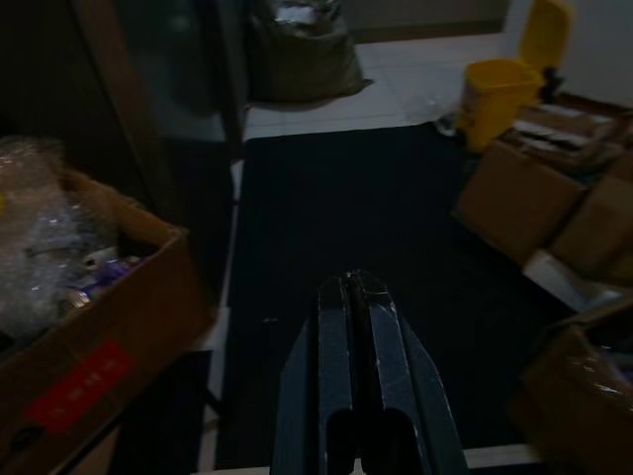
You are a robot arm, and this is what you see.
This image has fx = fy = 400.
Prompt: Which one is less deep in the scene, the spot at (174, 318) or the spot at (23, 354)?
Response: The spot at (23, 354).

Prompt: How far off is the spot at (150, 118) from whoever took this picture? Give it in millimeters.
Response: Approx. 671mm.

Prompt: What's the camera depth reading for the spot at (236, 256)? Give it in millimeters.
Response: Approx. 1158mm.

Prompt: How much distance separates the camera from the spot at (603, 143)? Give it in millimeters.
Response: Approx. 886mm.

